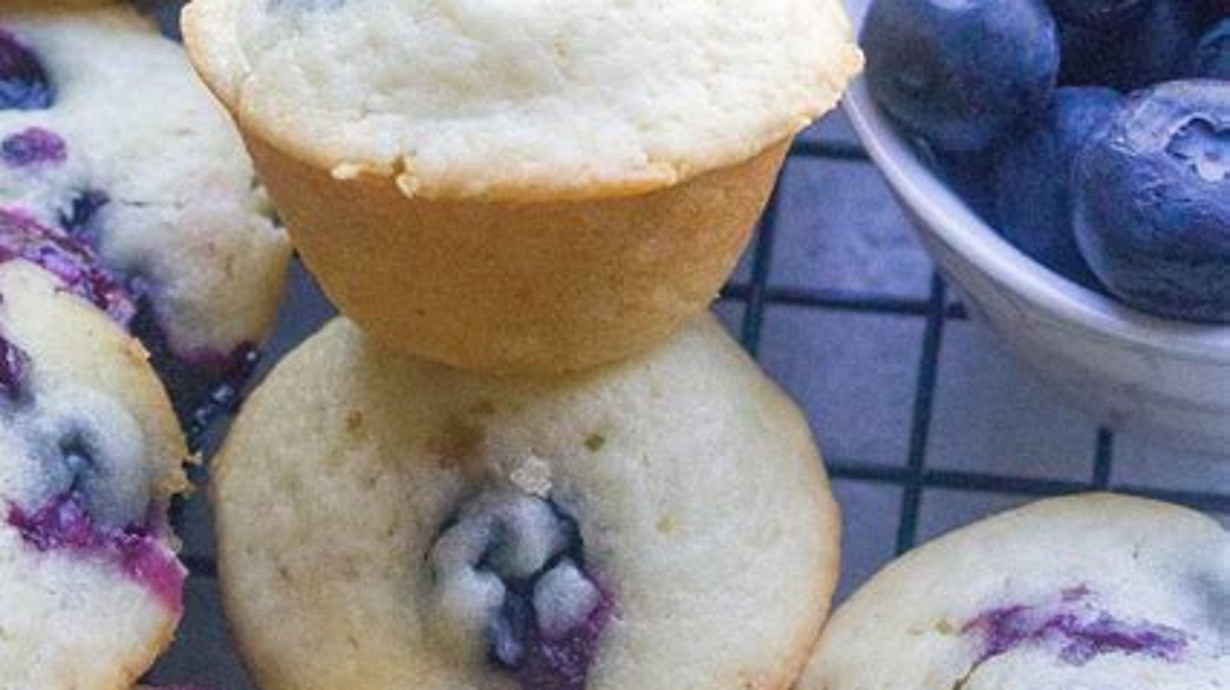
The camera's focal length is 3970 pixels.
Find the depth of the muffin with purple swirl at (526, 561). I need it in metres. 0.305 m
